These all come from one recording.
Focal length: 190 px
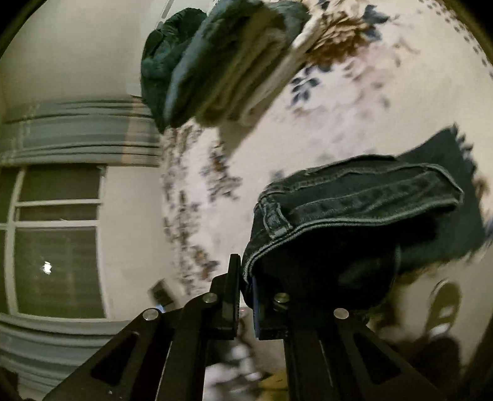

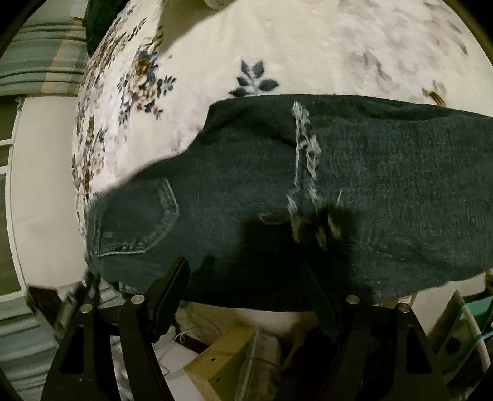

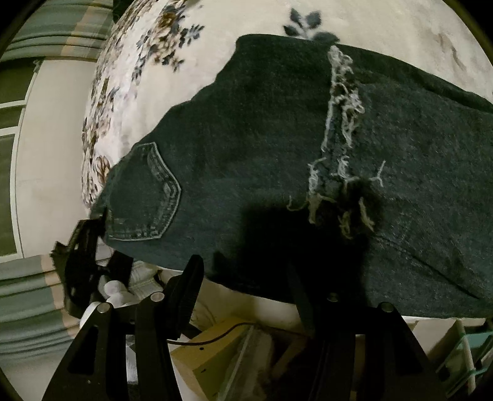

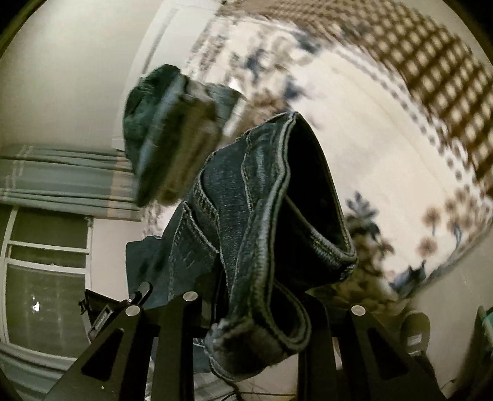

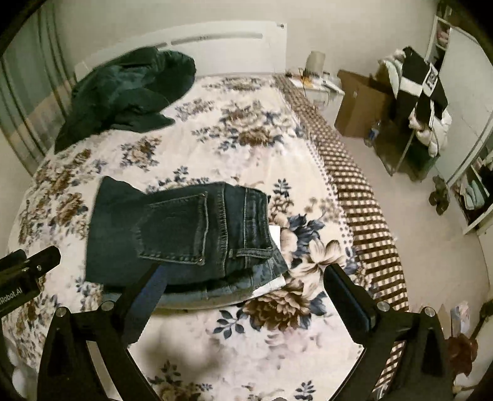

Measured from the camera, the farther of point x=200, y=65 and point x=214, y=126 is point x=200, y=65.
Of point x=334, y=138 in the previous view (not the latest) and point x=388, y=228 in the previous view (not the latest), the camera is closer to point x=388, y=228 in the previous view (not the latest).
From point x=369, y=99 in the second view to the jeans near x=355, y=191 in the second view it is 9cm.
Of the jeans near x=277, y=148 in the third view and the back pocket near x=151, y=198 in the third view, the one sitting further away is the back pocket.
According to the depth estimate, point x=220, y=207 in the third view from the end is 14cm from the camera.
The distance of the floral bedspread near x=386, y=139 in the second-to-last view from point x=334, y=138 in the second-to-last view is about 8cm.
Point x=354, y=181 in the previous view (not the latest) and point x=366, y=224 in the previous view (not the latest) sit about 6cm from each other.
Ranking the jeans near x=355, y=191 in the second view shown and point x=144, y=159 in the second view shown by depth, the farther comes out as point x=144, y=159 in the second view shown.
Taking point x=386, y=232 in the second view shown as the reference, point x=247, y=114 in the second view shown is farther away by 6cm.
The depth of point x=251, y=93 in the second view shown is 19cm.
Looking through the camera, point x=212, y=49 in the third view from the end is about 16cm away.
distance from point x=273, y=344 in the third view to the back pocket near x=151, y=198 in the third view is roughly 80cm
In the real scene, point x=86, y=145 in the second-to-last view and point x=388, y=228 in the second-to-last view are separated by 274cm, point to point.
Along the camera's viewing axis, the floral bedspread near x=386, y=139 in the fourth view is 19cm out.
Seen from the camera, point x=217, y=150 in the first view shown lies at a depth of 58cm.
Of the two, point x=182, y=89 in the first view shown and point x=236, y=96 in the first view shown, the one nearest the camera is point x=182, y=89 in the first view shown.
